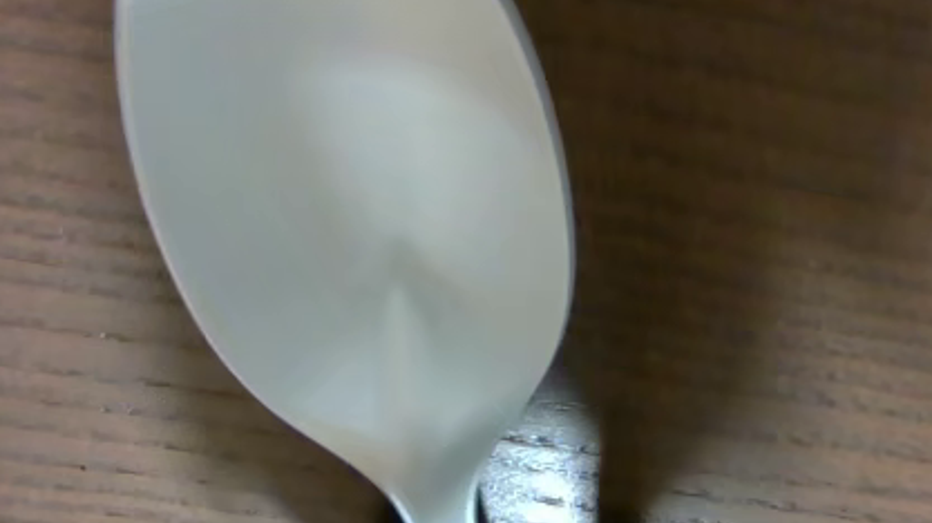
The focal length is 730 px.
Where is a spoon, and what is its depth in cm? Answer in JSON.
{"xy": [340, 126], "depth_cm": 6.8}
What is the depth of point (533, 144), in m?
0.07
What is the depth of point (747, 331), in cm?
8.2
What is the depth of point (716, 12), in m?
0.07
